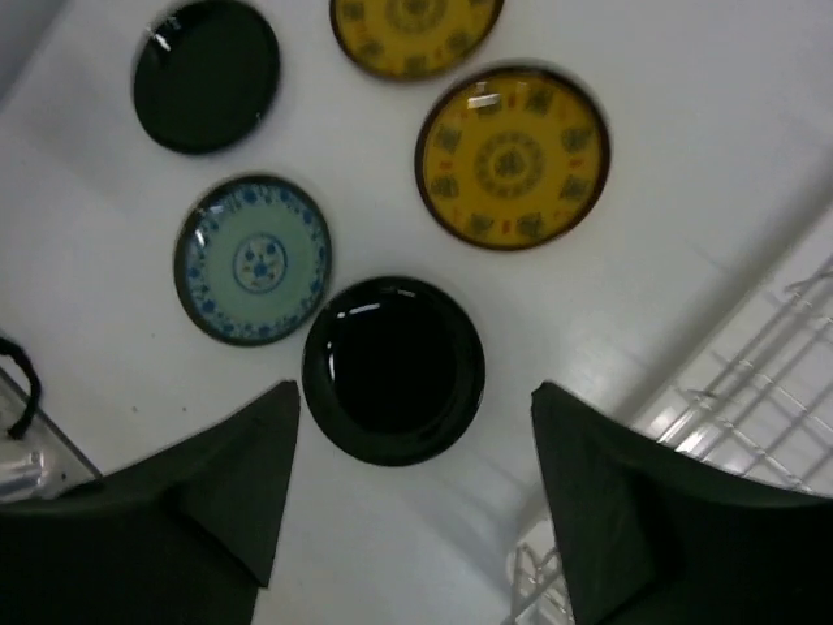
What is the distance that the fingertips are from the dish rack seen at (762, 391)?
31.2 centimetres.

